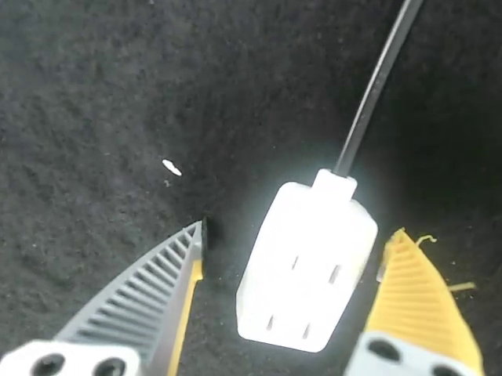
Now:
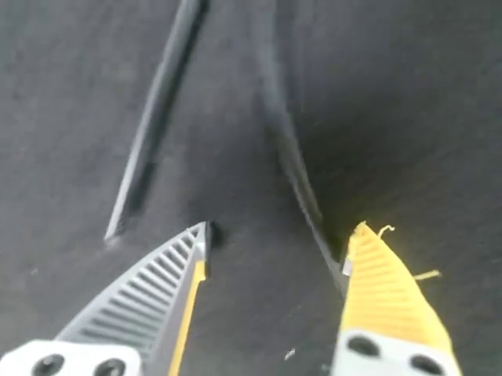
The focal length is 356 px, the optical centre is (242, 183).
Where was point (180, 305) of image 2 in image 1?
on the gripper
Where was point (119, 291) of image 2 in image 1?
on the gripper
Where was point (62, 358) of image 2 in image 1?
on the gripper
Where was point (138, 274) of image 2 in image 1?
on the gripper
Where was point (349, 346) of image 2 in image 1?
on the gripper
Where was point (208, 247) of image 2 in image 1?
on the gripper
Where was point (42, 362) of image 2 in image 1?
on the gripper
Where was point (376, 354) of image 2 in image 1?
on the gripper
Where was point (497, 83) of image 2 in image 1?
out of view
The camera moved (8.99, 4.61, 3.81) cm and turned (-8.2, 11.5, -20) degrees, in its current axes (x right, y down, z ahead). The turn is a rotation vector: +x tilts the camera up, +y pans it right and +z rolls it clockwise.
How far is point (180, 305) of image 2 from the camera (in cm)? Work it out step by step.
Same point in image 1: it moves with the camera, so can't triangulate
Depth by eye ≈ 9.5 cm
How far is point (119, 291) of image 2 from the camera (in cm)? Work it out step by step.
Same point in image 1: it moves with the camera, so can't triangulate
Depth by eye ≈ 9.3 cm
